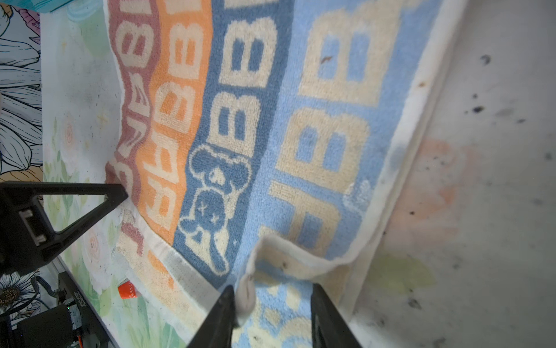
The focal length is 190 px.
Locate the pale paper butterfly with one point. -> Pale paper butterfly not visible.
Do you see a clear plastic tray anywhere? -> Nope.
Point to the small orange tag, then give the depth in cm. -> (126, 291), 23.6 centimetres
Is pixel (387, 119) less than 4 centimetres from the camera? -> Nope.
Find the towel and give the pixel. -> (271, 135)
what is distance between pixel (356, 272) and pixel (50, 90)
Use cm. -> 56.6
